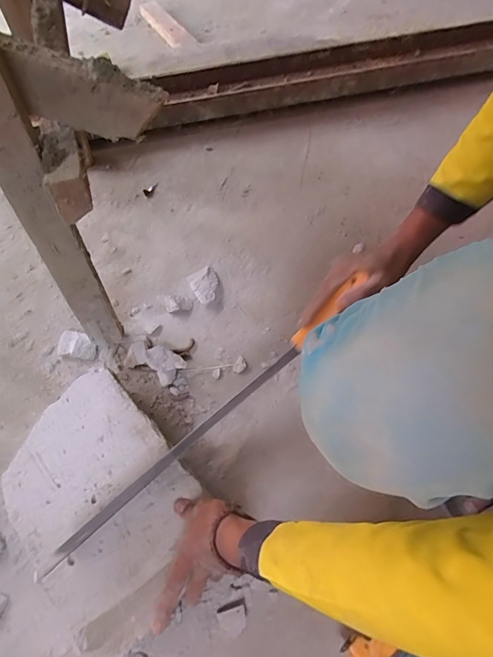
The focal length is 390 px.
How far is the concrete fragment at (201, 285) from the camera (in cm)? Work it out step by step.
Edges: (197, 271), (214, 302)
Actual span: about 6.7 cm
Span in the image = sqrt((214 - 197)^2 + (302 - 271)^2) = 35 px
Distance = focal length * actual span / span in the image = 390 * 6.7 / 35 = 74.7 cm
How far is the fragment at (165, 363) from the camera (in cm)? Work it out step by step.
Edges: (149, 348), (172, 383)
Actual span: about 7.2 cm
Span in the image = sqrt((172 - 149)^2 + (383 - 348)^2) = 42 px
Distance = focal length * actual span / span in the image = 390 * 7.2 / 42 = 66.9 cm
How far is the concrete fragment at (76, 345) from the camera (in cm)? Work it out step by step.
Edges: (56, 347), (96, 347)
Actual span: about 7.1 cm
Span in the image = 96 - 56 = 40 px
Distance = focal length * actual span / span in the image = 390 * 7.1 / 40 = 69.2 cm
